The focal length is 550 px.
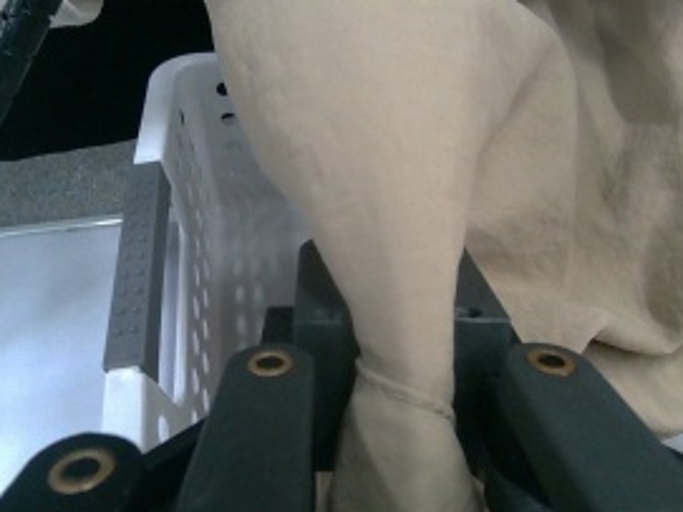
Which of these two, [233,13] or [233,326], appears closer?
[233,13]

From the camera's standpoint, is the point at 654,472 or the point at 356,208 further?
the point at 356,208

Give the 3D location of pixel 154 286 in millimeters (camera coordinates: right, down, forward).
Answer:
(-54, 9, 157)

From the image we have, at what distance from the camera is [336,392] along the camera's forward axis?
0.082 m

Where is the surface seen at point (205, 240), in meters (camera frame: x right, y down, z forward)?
(-0.060, -0.007, 0.241)

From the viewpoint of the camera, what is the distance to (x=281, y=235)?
26.7 centimetres

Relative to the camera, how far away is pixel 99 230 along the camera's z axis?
266 mm

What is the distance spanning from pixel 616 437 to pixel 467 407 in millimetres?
25

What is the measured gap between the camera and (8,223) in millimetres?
1102

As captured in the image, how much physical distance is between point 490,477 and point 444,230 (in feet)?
0.114

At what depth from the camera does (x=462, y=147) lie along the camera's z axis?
0.086 m

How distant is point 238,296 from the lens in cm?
24.6

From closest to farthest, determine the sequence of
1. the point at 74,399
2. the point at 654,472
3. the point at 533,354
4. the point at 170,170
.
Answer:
the point at 654,472
the point at 533,354
the point at 170,170
the point at 74,399

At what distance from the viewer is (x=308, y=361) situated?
0.073 m

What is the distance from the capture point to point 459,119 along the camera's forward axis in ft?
0.286

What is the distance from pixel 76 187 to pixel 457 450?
4.102ft

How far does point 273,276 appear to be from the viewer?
0.830ft

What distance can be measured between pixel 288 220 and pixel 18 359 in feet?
0.435

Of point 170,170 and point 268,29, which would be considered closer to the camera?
point 268,29

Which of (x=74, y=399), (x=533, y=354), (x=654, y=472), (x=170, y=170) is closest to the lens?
(x=654, y=472)

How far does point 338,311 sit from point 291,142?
27mm

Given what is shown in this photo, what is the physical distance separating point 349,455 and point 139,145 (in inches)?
5.88

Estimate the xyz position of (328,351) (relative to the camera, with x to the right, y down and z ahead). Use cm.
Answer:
(-0.2, 1.4, 8.1)
